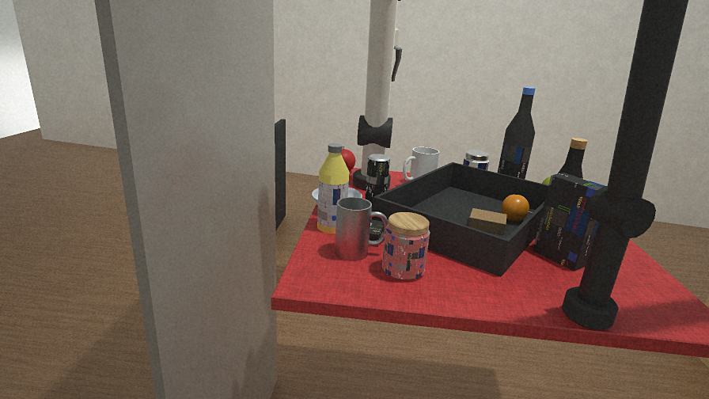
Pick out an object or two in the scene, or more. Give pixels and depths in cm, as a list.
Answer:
- mug (355,228): 78.0 cm
- bottle (331,188): 87.2 cm
- box (566,222): 81.6 cm

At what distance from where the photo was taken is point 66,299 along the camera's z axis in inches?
84.08

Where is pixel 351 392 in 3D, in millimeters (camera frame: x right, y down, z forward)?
(-11, 780, 1696)

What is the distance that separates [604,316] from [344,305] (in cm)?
40.0

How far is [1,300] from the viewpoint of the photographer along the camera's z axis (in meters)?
2.10

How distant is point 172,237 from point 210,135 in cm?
23.5

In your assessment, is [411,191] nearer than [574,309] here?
No

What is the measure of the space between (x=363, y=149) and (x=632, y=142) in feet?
2.30

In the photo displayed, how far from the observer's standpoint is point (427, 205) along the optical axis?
1.09 metres

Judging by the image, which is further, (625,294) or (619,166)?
(625,294)

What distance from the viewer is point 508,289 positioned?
0.75 metres

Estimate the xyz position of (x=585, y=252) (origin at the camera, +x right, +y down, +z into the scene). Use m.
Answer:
(0.450, 0.104, 0.818)

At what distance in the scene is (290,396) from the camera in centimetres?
166.0

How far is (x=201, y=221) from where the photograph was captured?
0.86 m

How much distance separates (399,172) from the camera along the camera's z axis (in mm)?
1340

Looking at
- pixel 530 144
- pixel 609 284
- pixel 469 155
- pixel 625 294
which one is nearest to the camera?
pixel 609 284

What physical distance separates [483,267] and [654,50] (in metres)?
0.44

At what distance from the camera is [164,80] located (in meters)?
0.68
